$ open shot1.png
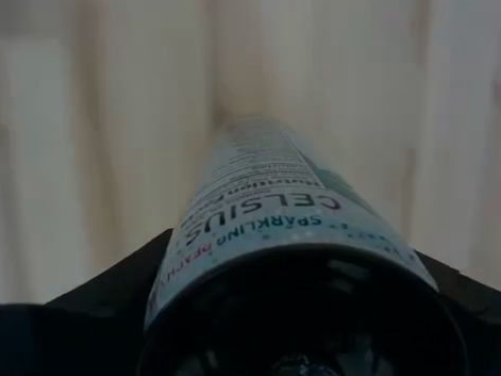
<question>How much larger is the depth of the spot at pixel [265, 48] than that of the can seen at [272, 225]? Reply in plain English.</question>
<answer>It's 6 inches deeper.</answer>
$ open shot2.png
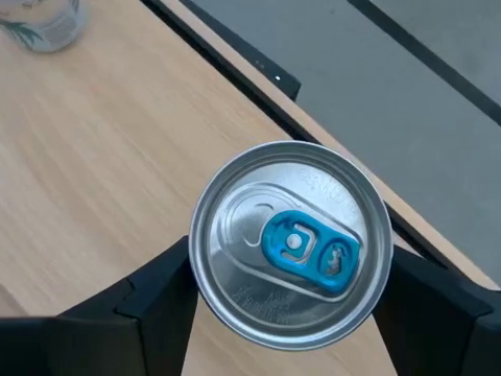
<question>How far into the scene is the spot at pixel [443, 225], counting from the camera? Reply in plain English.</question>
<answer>Around 46 inches.</answer>
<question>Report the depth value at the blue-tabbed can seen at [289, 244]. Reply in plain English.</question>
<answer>About 3 inches from the camera.</answer>
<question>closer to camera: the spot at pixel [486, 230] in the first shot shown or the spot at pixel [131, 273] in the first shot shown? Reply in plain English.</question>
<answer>That would be the spot at pixel [131, 273] in the first shot shown.</answer>
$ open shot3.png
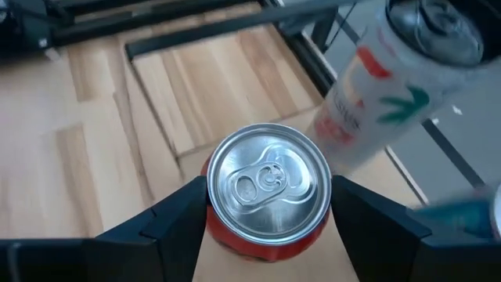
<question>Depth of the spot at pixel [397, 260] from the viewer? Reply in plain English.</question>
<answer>I'd estimate 3 inches.</answer>
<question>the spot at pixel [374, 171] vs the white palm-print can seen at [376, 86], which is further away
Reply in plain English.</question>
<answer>The spot at pixel [374, 171] sits farther back.</answer>
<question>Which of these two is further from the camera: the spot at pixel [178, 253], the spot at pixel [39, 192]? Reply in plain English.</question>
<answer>The spot at pixel [39, 192] is the more distant one.</answer>
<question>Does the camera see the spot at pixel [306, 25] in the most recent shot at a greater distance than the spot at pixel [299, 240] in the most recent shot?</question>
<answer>Yes</answer>
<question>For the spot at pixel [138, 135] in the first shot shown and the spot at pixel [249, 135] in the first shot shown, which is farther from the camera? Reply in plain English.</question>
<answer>The spot at pixel [138, 135] in the first shot shown is the more distant one.</answer>
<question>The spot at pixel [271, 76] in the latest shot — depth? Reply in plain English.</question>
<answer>Roughly 14 inches from the viewpoint.</answer>
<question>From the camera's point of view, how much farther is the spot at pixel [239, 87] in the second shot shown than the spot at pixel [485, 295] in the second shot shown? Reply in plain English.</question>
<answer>Around 8 inches, I think.</answer>
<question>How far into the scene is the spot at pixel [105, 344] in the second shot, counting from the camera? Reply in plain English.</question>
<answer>2 inches.</answer>
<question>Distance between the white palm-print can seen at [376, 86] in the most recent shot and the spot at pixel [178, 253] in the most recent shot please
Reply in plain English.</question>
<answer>Approximately 5 inches.</answer>
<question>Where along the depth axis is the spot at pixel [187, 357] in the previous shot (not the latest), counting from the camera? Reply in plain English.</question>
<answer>8 inches, roughly.</answer>
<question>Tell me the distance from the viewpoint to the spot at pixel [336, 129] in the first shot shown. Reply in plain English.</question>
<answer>The camera is 9 inches from the spot at pixel [336, 129] in the first shot shown.</answer>
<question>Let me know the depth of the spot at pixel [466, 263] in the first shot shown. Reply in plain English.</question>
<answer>Roughly 10 inches from the viewpoint.</answer>
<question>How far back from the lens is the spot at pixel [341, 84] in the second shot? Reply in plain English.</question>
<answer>Looks like 50 inches.</answer>
